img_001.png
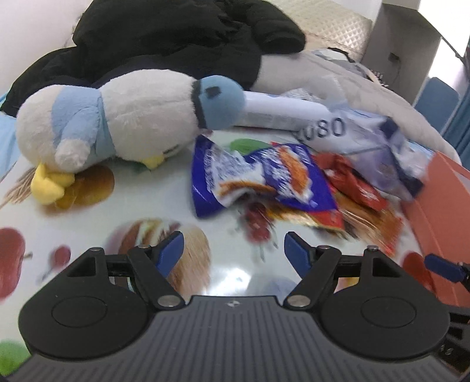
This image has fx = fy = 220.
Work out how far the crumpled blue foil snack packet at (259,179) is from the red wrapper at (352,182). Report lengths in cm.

14.6 centimetres.

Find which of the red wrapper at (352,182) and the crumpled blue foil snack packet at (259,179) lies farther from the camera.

The red wrapper.

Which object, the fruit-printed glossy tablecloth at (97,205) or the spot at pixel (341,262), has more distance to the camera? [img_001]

The fruit-printed glossy tablecloth at (97,205).

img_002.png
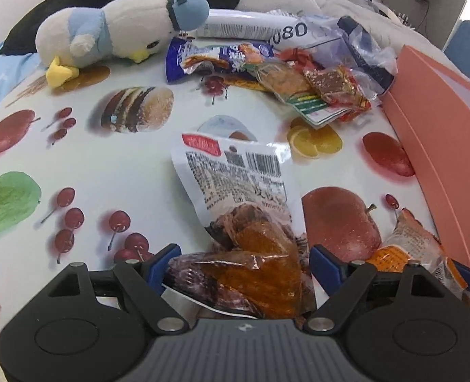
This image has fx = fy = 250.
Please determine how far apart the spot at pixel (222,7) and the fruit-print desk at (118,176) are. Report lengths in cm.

47.1 centimetres.

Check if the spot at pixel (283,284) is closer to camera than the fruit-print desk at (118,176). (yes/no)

Yes.

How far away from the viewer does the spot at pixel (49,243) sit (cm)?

15.5 centimetres.

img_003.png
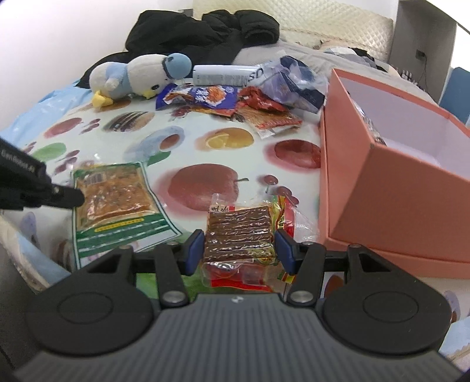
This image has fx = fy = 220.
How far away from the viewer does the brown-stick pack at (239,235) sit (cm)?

14.1 centimetres.

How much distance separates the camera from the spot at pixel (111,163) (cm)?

27.4 centimetres.

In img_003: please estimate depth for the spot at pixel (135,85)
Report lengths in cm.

43.1 centimetres.

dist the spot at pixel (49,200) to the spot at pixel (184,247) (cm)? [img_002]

12.9 centimetres.

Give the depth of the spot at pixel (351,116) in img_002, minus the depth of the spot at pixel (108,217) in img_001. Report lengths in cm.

10.9 centimetres.

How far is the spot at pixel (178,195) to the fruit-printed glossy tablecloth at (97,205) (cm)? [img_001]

8.9 centimetres.

